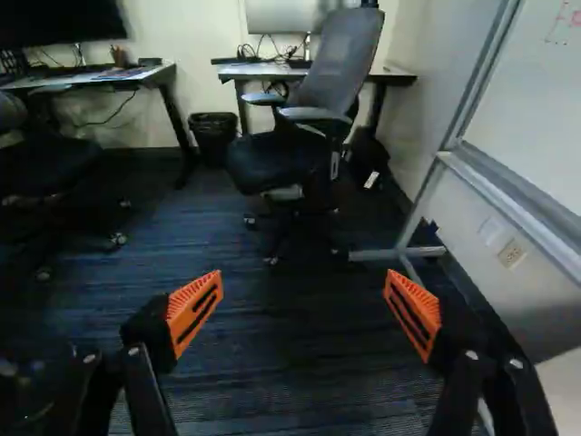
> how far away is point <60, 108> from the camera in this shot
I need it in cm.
173.8
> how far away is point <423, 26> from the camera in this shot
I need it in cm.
127.1
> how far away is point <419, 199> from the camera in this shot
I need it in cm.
91.2
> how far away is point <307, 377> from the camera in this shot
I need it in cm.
81.9
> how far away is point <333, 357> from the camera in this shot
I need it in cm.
86.9
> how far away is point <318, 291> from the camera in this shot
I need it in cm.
107.9
